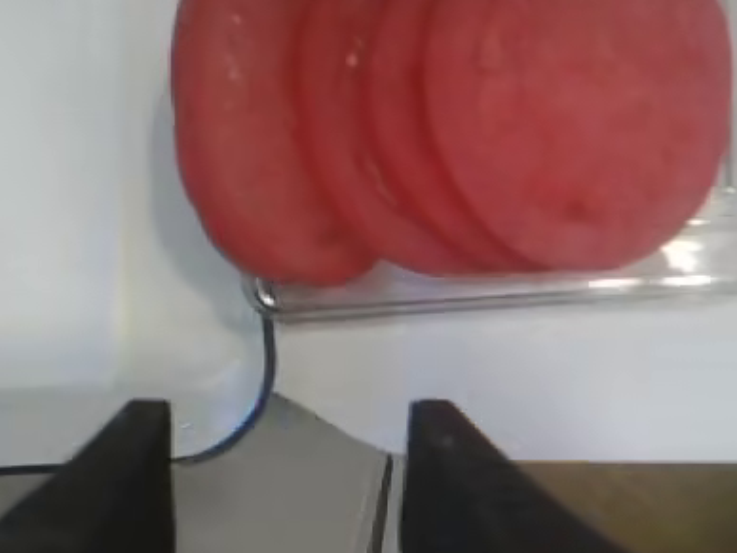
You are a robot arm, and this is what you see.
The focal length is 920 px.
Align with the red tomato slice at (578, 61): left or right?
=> right
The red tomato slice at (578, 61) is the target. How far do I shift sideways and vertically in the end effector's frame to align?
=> 63 millimetres to the right, 38 millimetres up
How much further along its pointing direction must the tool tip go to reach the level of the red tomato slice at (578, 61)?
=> about 99 millimetres
